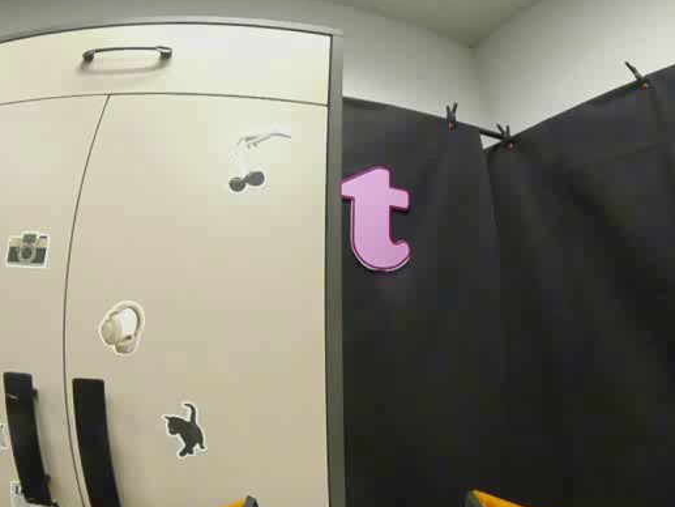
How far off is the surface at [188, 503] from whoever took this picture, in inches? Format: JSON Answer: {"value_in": 12.6}
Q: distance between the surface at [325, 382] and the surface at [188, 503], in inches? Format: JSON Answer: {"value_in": 7.9}
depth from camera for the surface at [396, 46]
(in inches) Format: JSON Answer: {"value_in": 91.2}
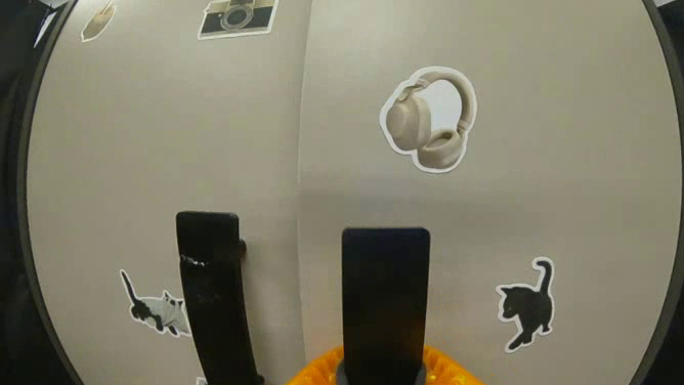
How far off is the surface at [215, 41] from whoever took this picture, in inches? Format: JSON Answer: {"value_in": 6.6}
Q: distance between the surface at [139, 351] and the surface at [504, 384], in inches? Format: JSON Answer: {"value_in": 9.7}
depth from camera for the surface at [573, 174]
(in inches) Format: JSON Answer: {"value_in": 5.8}
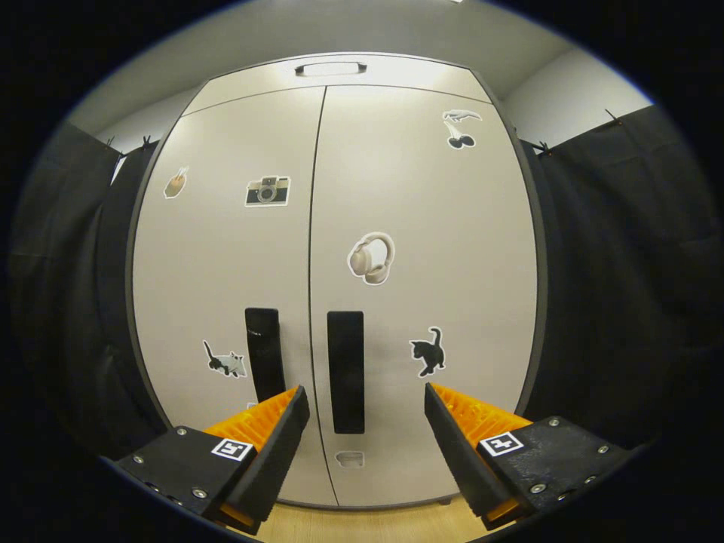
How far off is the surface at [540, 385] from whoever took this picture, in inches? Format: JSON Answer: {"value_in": 28.8}
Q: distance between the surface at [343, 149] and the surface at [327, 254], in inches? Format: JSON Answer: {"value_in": 5.5}
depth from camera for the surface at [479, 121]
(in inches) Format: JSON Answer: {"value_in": 10.0}
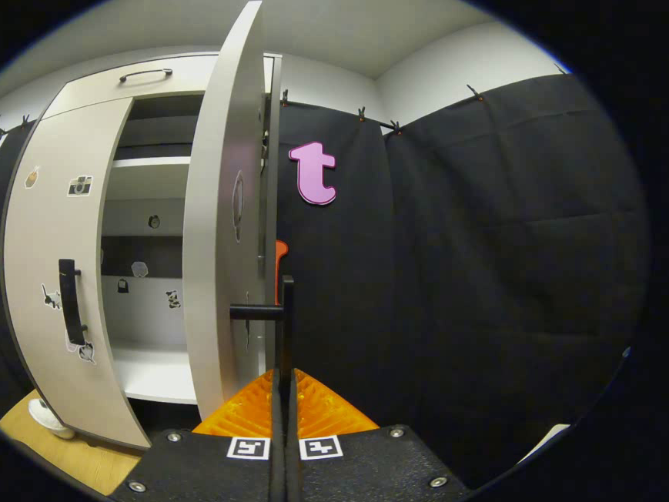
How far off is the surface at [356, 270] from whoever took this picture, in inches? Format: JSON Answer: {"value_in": 41.5}
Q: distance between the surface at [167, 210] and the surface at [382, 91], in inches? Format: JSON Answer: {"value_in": 104.6}
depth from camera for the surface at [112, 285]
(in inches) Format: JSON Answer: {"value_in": 17.3}
